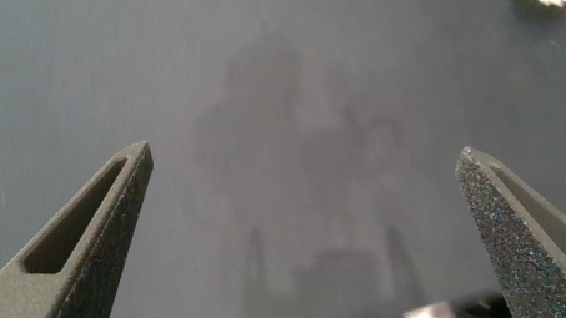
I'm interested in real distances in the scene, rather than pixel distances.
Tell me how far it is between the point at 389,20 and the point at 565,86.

14.1 cm

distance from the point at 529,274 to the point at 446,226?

22.2 cm

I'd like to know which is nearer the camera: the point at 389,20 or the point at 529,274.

the point at 529,274

